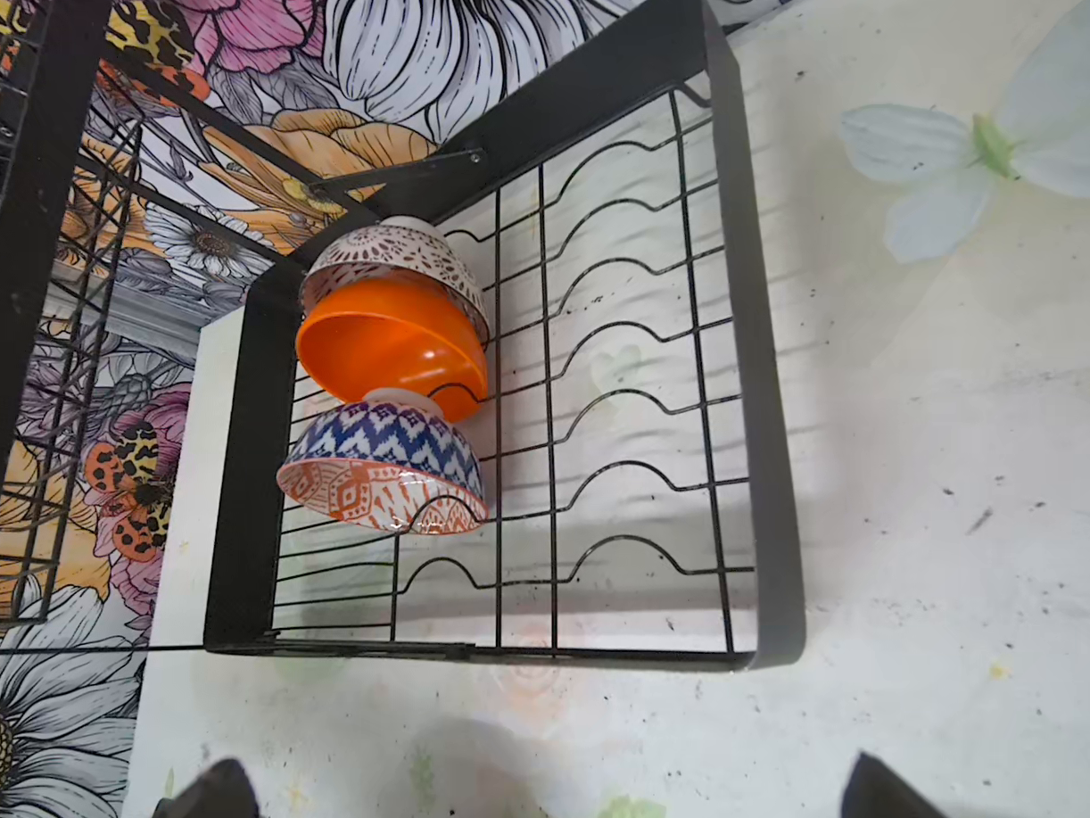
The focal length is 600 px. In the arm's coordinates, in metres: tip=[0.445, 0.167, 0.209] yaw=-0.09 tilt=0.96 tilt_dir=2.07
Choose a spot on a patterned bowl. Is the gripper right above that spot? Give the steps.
Patterned bowl: pixel (379, 453)
Spot straight below the gripper: (840, 694)
Error right in the image ~ -0.170 m
Error up in the image ~ 0.102 m
Image right, in the arm's axes = (cos(yaw), sin(yaw)) = (cos(-0.09), sin(-0.09)) = (0.996, -0.090)
Image up, in the arm's axes = (-sin(yaw), cos(yaw)) = (0.090, 0.996)
Move = error right * image right + error up * image up = -0.170 * (0.996, -0.090) + 0.102 * (0.090, 0.996) = (-0.160, 0.117) m
Target = tip + move = (0.445, 0.167) + (-0.160, 0.117) = (0.285, 0.284) m
Length of the move = sqrt((-0.160)**2 + 0.117**2) = 0.198 m
Lined up (within 0.02 m)? 0.198 >= 0.02, so no
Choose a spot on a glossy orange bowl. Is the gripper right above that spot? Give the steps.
Glossy orange bowl: pixel (379, 345)
Spot straight below the gripper: (840, 694)
Error right in the image ~ -0.230 m
Error up in the image ~ 0.187 m
Image right, in the arm's axes = (cos(yaw), sin(yaw)) = (cos(-0.09), sin(-0.09)) = (0.996, -0.090)
Image up, in the arm's axes = (-sin(yaw), cos(yaw)) = (0.090, 0.996)
Move = error right * image right + error up * image up = -0.230 * (0.996, -0.090) + 0.187 * (0.090, 0.996) = (-0.212, 0.207) m
Target = tip + move = (0.445, 0.167) + (-0.212, 0.207) = (0.233, 0.374) m
Length of the move = sqrt((-0.212)**2 + 0.207**2) = 0.296 m
Lined up (within 0.02 m)? 0.296 >= 0.02, so no
